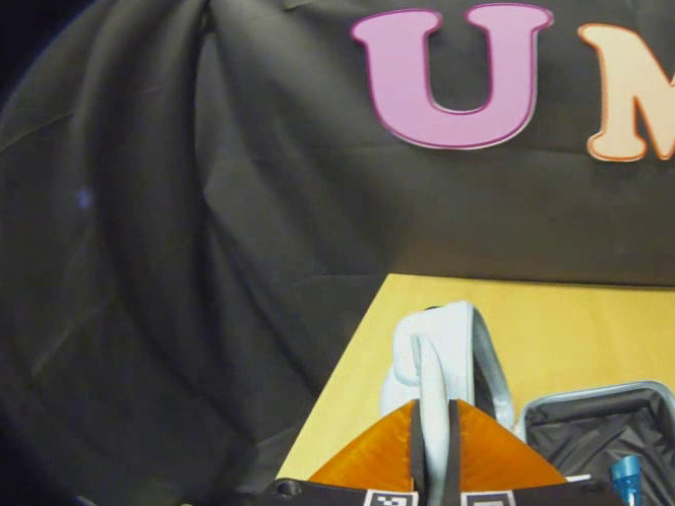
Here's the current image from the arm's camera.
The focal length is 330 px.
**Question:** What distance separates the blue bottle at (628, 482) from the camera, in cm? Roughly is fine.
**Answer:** About 16 cm.

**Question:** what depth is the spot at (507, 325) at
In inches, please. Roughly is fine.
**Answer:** About 21 in.

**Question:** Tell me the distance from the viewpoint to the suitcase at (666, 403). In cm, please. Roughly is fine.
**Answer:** About 21 cm.

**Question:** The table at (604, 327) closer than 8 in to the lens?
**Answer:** Nope.

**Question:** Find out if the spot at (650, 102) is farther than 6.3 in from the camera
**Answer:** Yep.

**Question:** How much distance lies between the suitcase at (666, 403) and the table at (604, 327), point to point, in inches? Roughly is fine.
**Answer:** About 10 in.

